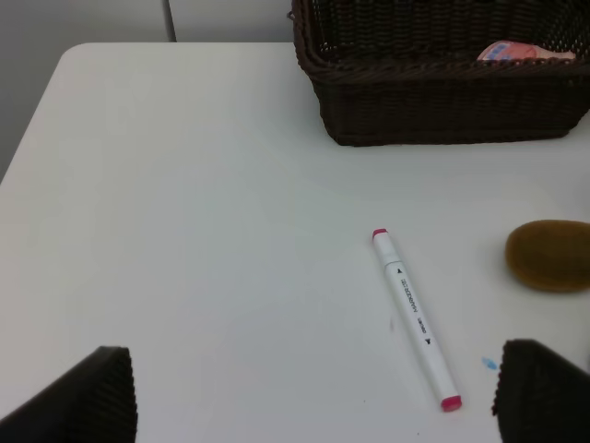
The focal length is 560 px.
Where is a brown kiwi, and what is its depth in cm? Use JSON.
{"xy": [550, 256], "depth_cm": 42.8}
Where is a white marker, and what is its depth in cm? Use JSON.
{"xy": [415, 317], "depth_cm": 40.6}
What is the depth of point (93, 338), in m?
0.412
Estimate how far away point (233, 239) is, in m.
0.474
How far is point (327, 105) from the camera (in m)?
0.511
